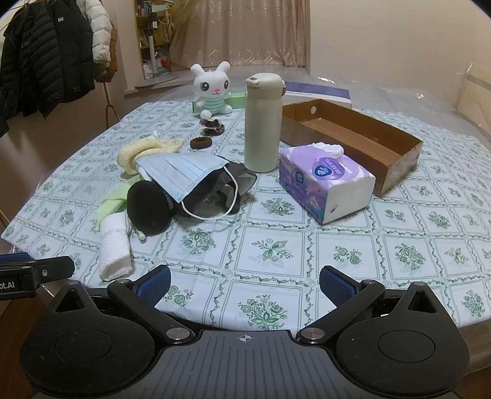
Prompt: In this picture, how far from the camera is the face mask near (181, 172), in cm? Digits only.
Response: 32.2

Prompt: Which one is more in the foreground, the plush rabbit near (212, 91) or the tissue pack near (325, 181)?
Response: tissue pack

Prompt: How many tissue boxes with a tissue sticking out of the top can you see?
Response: Just one

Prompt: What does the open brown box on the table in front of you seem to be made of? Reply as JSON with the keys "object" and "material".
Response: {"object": "open brown box", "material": "cardboard"}

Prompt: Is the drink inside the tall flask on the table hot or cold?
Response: Can't tell from the photo

